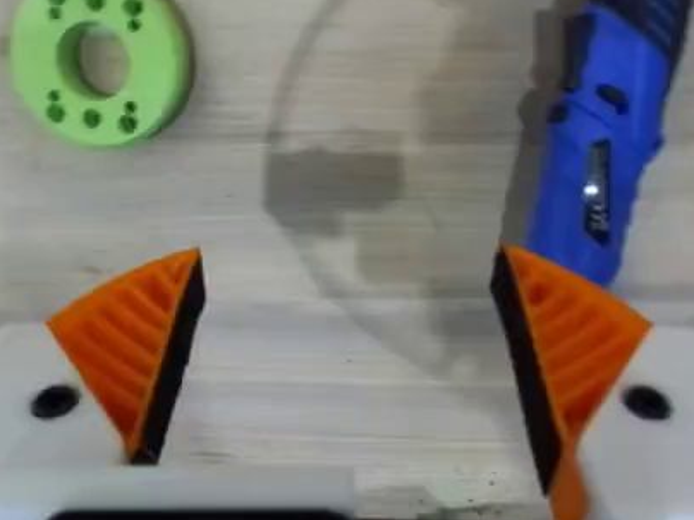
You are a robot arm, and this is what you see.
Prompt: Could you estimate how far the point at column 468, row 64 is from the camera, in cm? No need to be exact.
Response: It's 32 cm away.

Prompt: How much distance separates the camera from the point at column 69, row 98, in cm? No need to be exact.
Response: I'd say 31 cm.

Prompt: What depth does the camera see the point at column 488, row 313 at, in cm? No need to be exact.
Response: The depth is 36 cm.

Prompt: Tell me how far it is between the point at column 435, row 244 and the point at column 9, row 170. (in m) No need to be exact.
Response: Approximately 0.24 m.

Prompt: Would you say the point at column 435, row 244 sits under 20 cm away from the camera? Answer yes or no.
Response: No.

